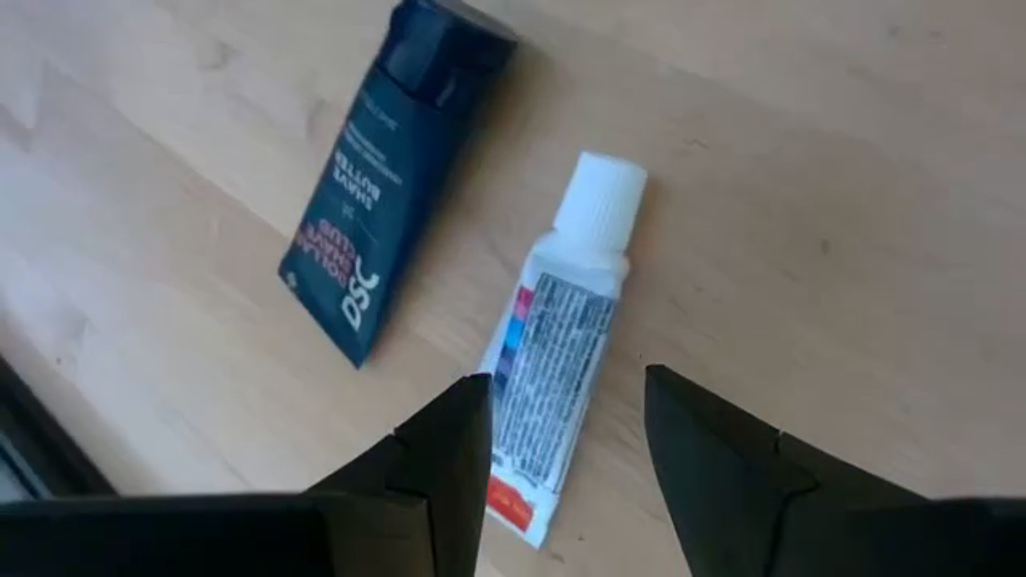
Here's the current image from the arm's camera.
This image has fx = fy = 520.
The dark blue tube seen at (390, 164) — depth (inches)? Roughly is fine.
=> The dark blue tube seen at (390, 164) is at a depth of 5 inches.
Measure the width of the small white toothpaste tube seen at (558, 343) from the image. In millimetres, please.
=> To fit around the small white toothpaste tube seen at (558, 343), the fingers should spread 26 millimetres.
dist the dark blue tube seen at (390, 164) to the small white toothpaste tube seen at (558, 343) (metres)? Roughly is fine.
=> The distance separating the dark blue tube seen at (390, 164) and the small white toothpaste tube seen at (558, 343) is roughly 0.06 metres.
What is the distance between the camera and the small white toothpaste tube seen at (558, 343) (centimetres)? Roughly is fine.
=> Measured from the camera, the small white toothpaste tube seen at (558, 343) is 12 centimetres away.
